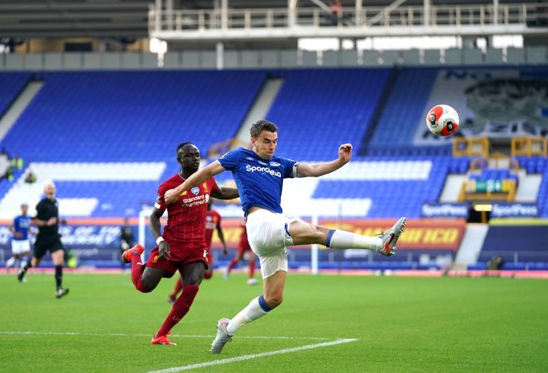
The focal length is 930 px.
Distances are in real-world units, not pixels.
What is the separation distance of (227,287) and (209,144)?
71.4 ft

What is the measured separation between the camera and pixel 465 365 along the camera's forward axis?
28.8 ft

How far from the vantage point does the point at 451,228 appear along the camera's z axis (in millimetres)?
35156

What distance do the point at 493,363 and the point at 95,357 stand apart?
3897 millimetres

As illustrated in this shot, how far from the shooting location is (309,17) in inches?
1857

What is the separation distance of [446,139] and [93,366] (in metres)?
37.4

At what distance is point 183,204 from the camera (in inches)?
426

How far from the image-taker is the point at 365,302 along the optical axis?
59.8ft

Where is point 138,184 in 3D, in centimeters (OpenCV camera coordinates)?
(-616, -9, 4228)

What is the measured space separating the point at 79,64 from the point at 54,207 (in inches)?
1407

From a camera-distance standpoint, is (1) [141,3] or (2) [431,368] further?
(1) [141,3]

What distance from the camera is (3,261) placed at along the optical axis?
37.0m

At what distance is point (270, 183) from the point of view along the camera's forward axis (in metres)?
9.22

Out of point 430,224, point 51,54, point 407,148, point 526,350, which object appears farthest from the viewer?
point 51,54

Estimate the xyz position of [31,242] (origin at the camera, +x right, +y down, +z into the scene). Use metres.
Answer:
(-9.62, 2.22, 36.75)

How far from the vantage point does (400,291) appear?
22.2m

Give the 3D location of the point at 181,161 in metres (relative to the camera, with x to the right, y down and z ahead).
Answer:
(-1.06, -0.29, 10.62)

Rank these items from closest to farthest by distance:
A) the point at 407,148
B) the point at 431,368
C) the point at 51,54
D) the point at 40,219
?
1. the point at 431,368
2. the point at 40,219
3. the point at 407,148
4. the point at 51,54

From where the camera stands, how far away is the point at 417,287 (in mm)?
24078

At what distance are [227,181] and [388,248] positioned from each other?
3305 cm

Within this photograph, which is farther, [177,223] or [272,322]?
[272,322]

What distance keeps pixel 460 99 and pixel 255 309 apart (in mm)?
37925

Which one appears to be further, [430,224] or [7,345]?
[430,224]
